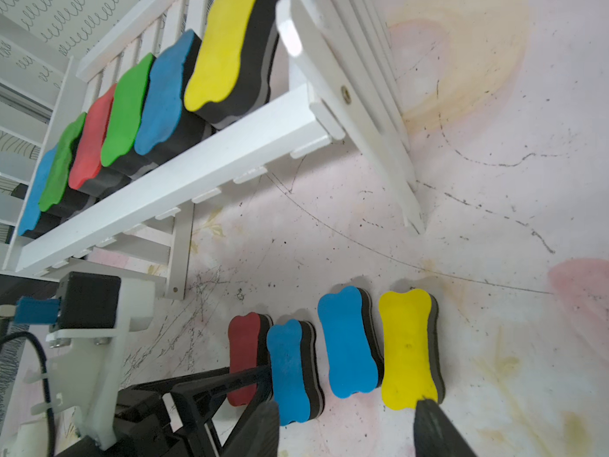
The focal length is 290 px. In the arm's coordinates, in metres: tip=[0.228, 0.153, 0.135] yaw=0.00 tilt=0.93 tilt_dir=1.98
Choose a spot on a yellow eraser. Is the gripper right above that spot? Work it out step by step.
Yellow eraser: pixel (413, 381)
Going straight down, the gripper lands at: (432, 393)
Gap right in the picture: about -0.006 m
Gap up in the picture: about 0.008 m
Picture right, in the arm's axes = (cos(yaw), sin(yaw)) = (cos(0.00), sin(0.00)) = (1.000, 0.000)
Picture up, in the arm's axes = (-sin(yaw), cos(yaw)) = (0.000, 1.000)
Move = gap right * picture right + gap up * picture up = -0.006 * (1.000, 0.000) + 0.008 * (0.000, 1.000) = (-0.006, 0.008) m
Goal = tip + move = (0.228, 0.153) + (-0.006, 0.008) = (0.222, 0.161) m
Distance to move = sqrt((-0.006)^2 + 0.008^2) = 0.010 m
Lined up (within 0.02 m)? 0.010 < 0.02, so yes
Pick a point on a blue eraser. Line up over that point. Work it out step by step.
Blue eraser: pixel (354, 357)
Going straight down, the gripper lands at: (432, 393)
Gap right in the picture: about -0.048 m
Gap up in the picture: about 0.021 m
Picture right, in the arm's axes = (cos(yaw), sin(yaw)) = (cos(0.00), sin(0.00)) = (1.000, 0.000)
Picture up, in the arm's axes = (-sin(yaw), cos(yaw)) = (0.000, 1.000)
Move = gap right * picture right + gap up * picture up = -0.048 * (1.000, 0.000) + 0.021 * (0.000, 1.000) = (-0.048, 0.021) m
Goal = tip + move = (0.228, 0.153) + (-0.048, 0.021) = (0.180, 0.174) m
Distance to move = sqrt((-0.048)^2 + 0.021^2) = 0.052 m
Lined up before the move (within 0.02 m)? 0.052 >= 0.02, so no
